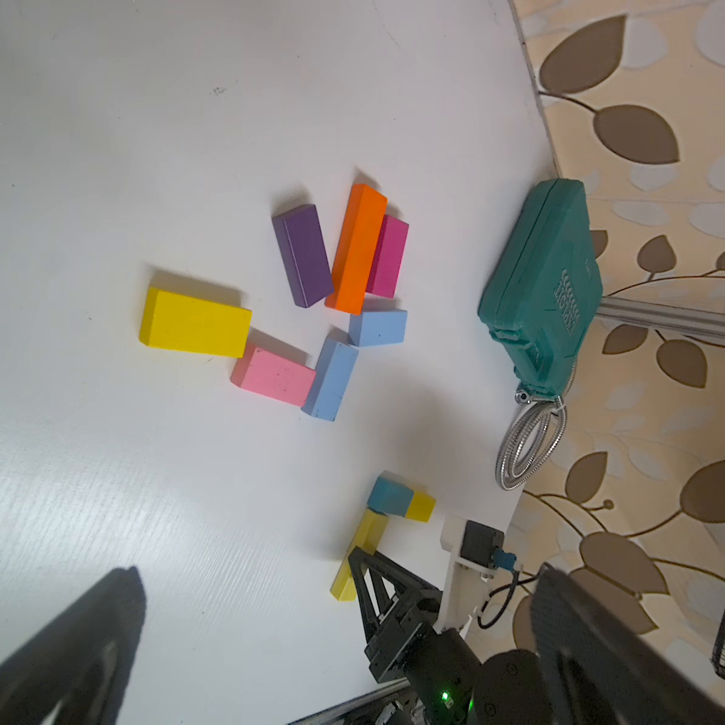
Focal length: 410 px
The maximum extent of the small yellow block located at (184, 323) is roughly 6 cm.
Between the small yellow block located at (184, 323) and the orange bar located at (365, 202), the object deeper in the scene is the orange bar.
